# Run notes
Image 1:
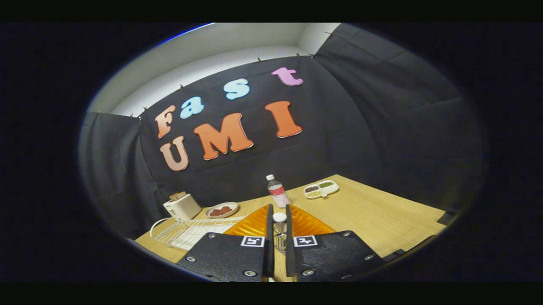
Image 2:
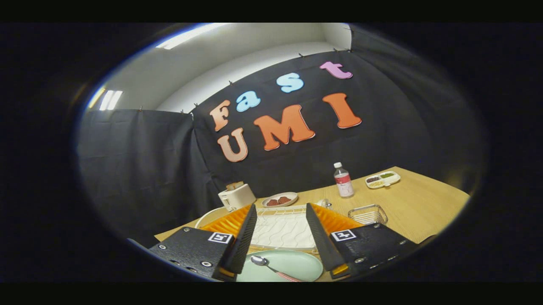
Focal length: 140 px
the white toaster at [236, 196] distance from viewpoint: 69.4 centimeters
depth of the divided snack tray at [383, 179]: 49.4 centimeters
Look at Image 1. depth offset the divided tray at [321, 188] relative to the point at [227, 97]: -12.4 centimeters
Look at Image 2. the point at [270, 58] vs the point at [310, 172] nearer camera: The point at [310, 172]
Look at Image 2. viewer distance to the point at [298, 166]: 79.9 centimeters
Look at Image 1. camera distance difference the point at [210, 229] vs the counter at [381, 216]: 18.5 centimeters
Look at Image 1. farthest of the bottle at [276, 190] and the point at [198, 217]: The point at [198, 217]
